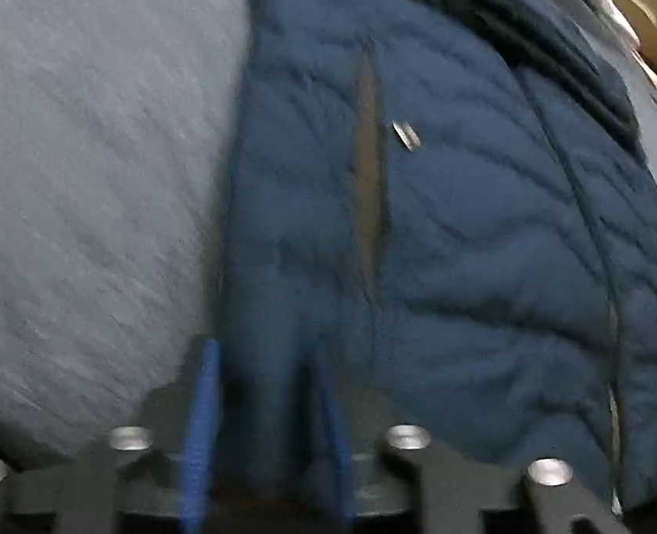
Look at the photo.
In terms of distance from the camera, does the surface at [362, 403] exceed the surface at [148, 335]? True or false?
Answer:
False.
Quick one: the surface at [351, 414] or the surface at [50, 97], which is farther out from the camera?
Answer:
The surface at [50, 97].
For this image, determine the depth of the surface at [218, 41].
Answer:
20.4 centimeters.
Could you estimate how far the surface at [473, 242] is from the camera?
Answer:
19.8 centimeters.
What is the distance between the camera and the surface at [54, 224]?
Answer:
13.2 centimeters.
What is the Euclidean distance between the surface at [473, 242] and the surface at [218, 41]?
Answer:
15.0 centimeters.
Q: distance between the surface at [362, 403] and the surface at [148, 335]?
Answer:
7.5 centimeters.
